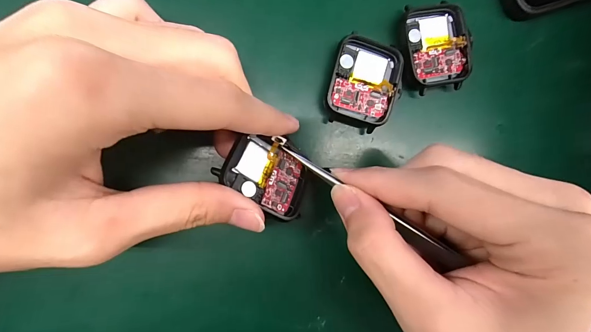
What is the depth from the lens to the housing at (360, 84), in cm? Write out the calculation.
Opposite edges: (375, 40), (348, 124)
Actual size across the line of sight ≈ 4.7 cm
Size in pixels = √((375 - 348)² + (124 - 40)²) = 88 px
Focal length ≈ 300 px
Distance from the camera = focal length · actual size / size in pixels = 300 · 4.7 / 88 = 16.0 cm
